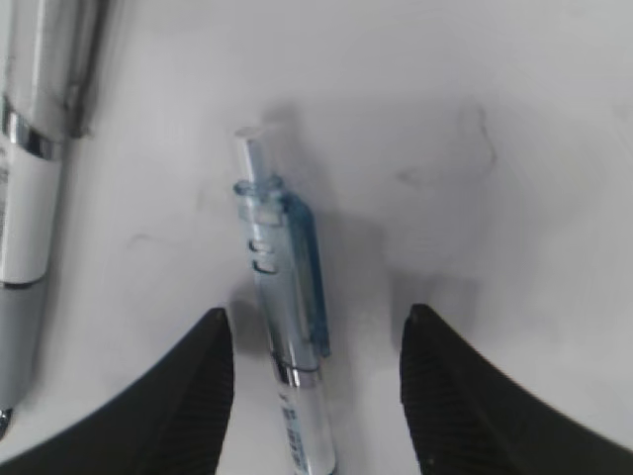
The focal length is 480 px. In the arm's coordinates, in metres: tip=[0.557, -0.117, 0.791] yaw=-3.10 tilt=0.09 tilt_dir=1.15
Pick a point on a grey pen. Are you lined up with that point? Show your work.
Grey pen: at (30, 198)
Going straight down, the gripper lands at: (313, 320)
Offset right in the picture ≈ -0.058 m
Offset up in the picture ≈ 0.035 m
Picture right, in the arm's axes = (cos(yaw), sin(yaw)) = (cos(-3.10), sin(-3.10)) = (-0.999, -0.042)
Picture up, in the arm's axes = (-sin(yaw), cos(yaw)) = (0.042, -0.999)
Move = offset right × picture right + offset up × picture up = -0.058 × (-0.999, -0.042) + 0.035 × (0.042, -0.999) = (0.059, -0.033) m
Target = tip + move = (0.557, -0.117) + (0.059, -0.033) = (0.616, -0.150) m
Distance to move = √(0.059² + (-0.033)²) = 0.068 m
Lined up (within 0.02 m)? 0.068 ≥ 0.02, so no
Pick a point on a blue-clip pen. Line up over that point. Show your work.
Blue-clip pen: at (288, 328)
Going straight down, the gripper lands at: (313, 320)
Offset right in the picture ≈ -0.006 m
Offset up in the picture ≈ 0.004 m
Picture right, in the arm's axes = (cos(yaw), sin(yaw)) = (cos(-3.10), sin(-3.10)) = (-0.999, -0.042)
Picture up, in the arm's axes = (-sin(yaw), cos(yaw)) = (0.042, -0.999)
Move = offset right × picture right + offset up × picture up = -0.006 × (-0.999, -0.042) + 0.004 × (0.042, -0.999) = (0.006, -0.004) m
Target = tip + move = (0.557, -0.117) + (0.006, -0.004) = (0.563, -0.121) m
Distance to move = √(0.006² + (-0.004)²) = 0.007 m
Lined up to begin with (within 0.02 m)? 0.007 < 0.02, so yes
